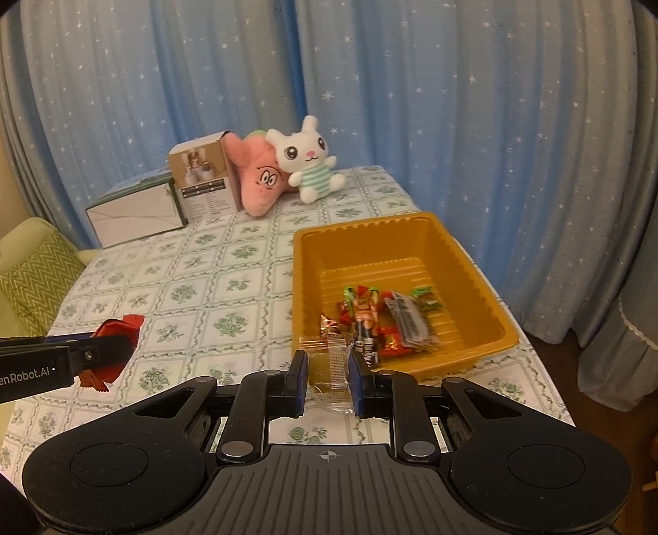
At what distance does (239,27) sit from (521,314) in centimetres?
147.5

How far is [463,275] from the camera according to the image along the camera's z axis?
13.52 inches

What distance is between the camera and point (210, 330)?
0.40m

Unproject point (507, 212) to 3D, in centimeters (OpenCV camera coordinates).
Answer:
(59.9, -19.4, 91.7)

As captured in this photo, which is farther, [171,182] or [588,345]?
[588,345]

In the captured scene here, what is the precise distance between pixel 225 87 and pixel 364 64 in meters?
0.41

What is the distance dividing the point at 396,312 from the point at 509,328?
13.2cm

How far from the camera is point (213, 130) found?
2.854 feet

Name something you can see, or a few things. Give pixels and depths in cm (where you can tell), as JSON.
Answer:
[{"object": "orange tray", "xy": [474, 279], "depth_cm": 32.3}, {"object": "small clear-wrapped snack", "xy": [328, 367]}]

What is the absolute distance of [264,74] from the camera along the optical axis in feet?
2.27

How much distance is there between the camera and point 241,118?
2.763 ft

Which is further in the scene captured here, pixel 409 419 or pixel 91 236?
pixel 91 236

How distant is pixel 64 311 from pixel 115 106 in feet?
2.56

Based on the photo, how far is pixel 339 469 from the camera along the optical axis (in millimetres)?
49

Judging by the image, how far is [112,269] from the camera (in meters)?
0.58

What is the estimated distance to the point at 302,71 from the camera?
0.70m

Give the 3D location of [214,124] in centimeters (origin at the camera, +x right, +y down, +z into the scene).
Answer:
(-35.6, -45.4, 86.0)
